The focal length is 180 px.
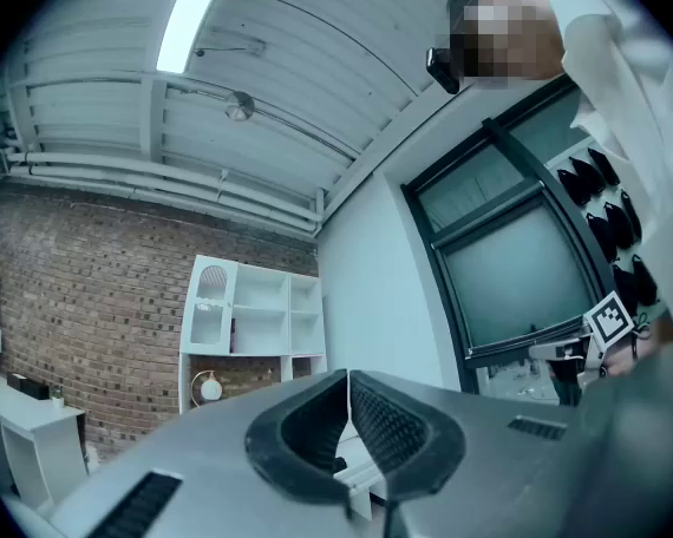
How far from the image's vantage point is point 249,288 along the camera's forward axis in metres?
1.461

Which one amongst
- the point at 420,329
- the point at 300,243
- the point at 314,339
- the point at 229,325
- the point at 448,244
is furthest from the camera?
the point at 300,243

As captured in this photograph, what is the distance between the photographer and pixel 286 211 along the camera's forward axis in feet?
5.743

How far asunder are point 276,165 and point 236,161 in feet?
1.319

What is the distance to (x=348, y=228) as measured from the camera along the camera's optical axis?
171.8 cm

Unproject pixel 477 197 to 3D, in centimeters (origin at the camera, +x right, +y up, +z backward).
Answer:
(106.4, 56.3, -108.9)

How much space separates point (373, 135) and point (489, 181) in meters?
1.063

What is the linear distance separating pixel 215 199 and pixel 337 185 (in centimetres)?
120.0

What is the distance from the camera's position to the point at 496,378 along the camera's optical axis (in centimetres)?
78.1

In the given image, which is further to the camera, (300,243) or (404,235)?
(300,243)

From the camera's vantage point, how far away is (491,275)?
88.8 cm

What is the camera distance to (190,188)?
1254 millimetres

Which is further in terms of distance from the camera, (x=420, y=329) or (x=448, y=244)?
(x=448, y=244)

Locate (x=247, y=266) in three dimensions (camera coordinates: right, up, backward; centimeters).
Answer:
(-67.9, 2.7, -128.7)

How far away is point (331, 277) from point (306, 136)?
1.370 metres

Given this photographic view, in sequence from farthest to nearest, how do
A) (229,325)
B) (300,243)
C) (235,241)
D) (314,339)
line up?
(300,243) → (235,241) → (314,339) → (229,325)

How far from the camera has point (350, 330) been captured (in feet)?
4.632

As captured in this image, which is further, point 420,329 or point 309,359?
point 309,359

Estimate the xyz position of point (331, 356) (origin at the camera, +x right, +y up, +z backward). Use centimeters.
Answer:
(-5.6, -82.9, -156.1)

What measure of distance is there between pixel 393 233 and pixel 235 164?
1648 mm

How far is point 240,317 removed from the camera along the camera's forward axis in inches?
51.63

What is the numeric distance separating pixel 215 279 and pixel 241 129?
1286mm

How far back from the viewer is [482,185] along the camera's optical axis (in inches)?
41.57
